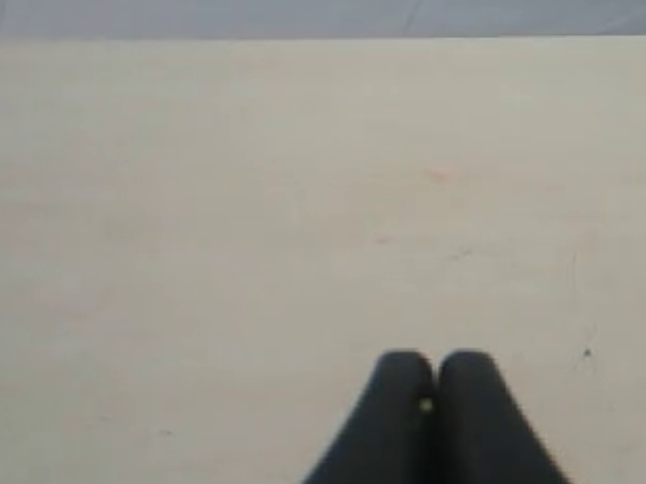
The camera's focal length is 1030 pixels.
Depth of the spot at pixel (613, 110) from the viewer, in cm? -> about 58.1 cm
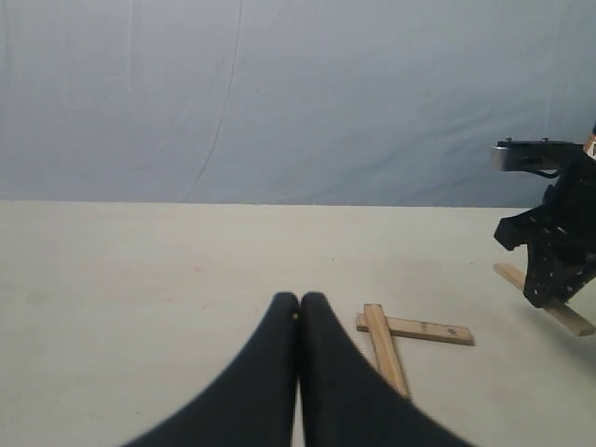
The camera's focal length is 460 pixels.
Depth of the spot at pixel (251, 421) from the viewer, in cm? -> about 6.3 cm
